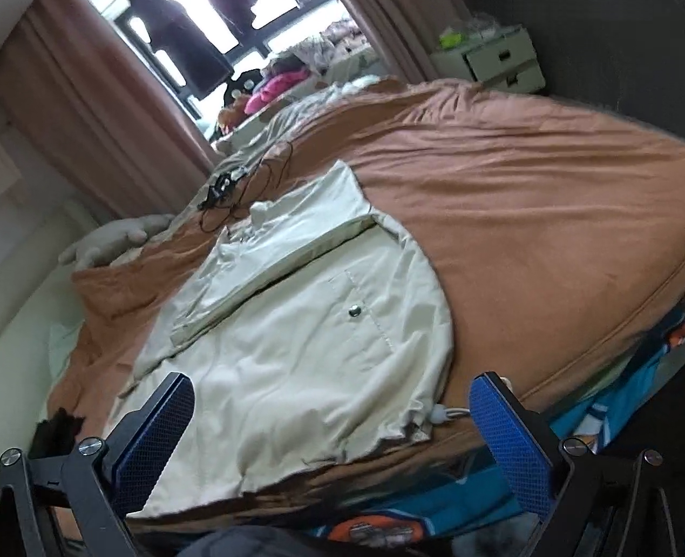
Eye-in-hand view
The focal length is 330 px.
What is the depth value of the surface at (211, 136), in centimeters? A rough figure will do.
201 cm

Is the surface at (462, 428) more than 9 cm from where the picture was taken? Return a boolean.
True

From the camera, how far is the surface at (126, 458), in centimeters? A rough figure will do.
6 cm

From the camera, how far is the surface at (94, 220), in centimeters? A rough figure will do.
168 cm

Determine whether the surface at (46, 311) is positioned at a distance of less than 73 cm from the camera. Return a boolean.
False

